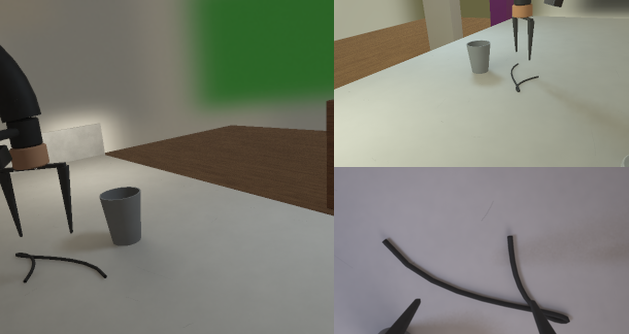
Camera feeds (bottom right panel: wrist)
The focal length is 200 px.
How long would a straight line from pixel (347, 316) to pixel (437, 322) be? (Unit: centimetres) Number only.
11
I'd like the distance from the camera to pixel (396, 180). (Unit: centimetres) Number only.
20
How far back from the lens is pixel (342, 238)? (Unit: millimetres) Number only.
216
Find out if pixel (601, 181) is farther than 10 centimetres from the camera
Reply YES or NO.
YES.
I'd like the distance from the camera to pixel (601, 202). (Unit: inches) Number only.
8
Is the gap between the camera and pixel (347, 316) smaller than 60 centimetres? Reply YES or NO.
YES.
